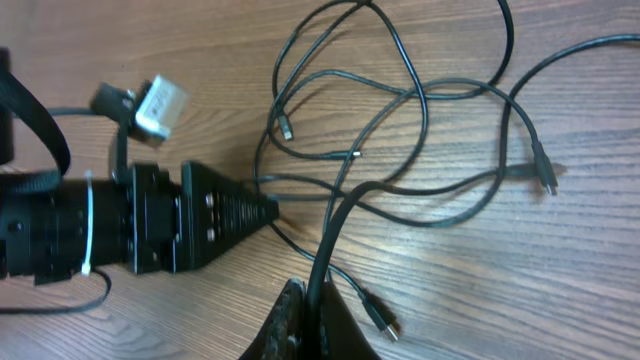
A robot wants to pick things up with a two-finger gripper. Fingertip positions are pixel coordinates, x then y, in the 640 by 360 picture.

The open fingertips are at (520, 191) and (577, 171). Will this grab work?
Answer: Yes

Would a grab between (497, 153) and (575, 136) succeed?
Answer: Yes

